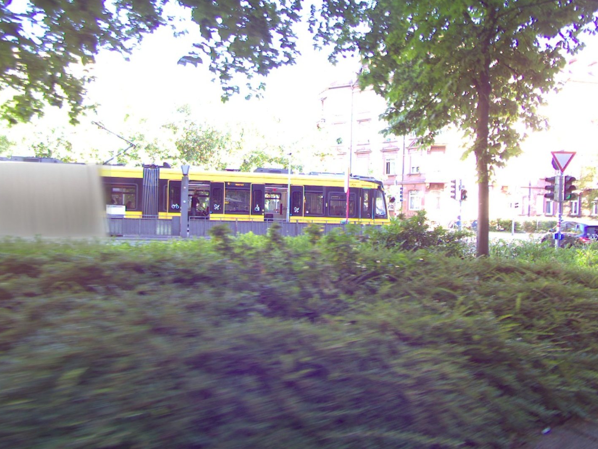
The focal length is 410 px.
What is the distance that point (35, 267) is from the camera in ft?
14.3

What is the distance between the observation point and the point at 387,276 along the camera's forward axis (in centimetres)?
546

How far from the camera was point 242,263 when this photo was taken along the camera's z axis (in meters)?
4.62

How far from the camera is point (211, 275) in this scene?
444 cm

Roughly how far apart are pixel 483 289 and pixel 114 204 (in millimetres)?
16691

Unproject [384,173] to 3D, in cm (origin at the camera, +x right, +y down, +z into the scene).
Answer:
(877, -508, 4327)

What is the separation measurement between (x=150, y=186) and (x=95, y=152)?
58.6 ft

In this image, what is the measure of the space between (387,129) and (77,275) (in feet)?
28.9

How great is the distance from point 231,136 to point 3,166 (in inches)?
709

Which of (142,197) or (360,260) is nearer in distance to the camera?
(360,260)

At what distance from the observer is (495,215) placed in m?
41.6

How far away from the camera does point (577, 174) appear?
45.0 m

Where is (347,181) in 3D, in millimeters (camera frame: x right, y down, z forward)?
(2523, -2232, 22320)

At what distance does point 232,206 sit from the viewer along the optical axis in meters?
21.0

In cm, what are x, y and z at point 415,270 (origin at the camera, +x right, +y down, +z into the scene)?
(145, 55, 530)

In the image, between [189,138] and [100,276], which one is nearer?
[100,276]

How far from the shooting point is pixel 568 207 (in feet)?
155

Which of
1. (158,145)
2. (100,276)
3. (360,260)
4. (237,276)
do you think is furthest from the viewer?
(158,145)

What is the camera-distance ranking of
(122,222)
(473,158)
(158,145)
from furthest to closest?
(158,145) > (122,222) > (473,158)

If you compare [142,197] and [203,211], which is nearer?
[142,197]

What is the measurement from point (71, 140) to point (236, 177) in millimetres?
19375

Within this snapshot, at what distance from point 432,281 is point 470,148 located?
469 centimetres

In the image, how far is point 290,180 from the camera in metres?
21.6
